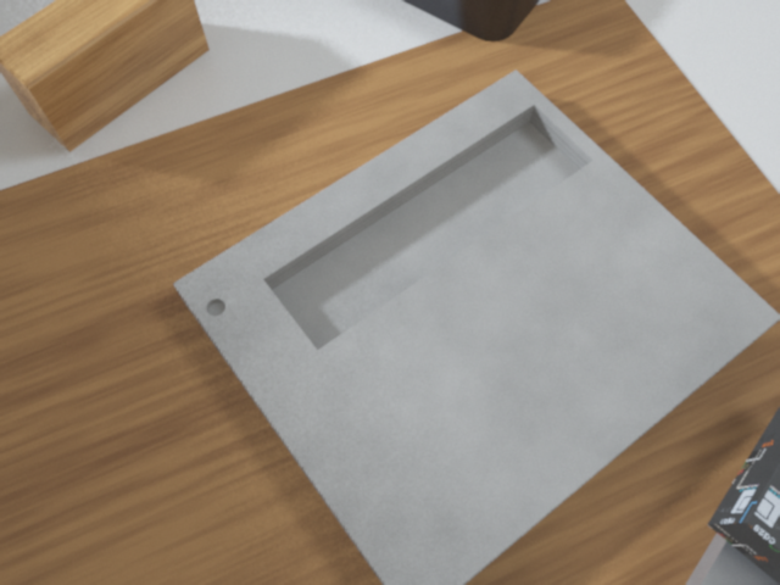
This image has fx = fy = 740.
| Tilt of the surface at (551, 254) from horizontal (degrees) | 0 |
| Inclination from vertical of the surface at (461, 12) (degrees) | 0 |
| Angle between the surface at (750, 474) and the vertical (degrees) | 10 |
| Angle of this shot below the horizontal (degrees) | 65 |
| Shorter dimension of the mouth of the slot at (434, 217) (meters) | 0.05 |
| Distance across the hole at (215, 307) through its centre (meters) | 0.01 |
